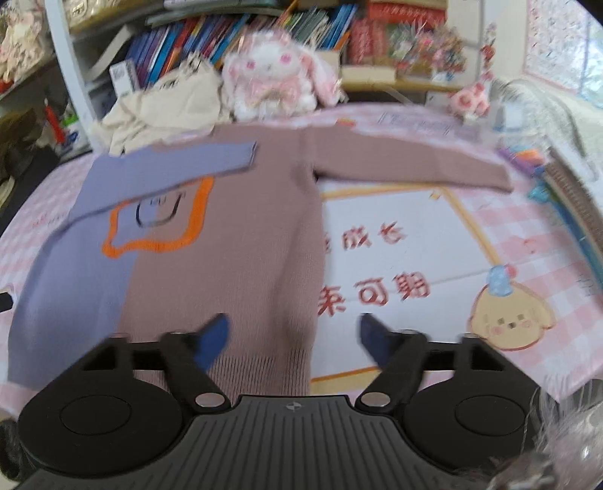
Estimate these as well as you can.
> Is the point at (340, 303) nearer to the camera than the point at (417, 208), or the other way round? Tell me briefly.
the point at (340, 303)
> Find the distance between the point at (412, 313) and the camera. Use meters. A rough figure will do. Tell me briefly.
0.20 meters.
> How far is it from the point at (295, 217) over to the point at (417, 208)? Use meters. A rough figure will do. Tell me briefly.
Roughly 0.13 meters in a straight line.
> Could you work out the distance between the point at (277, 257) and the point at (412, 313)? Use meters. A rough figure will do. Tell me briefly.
0.12 meters or so.
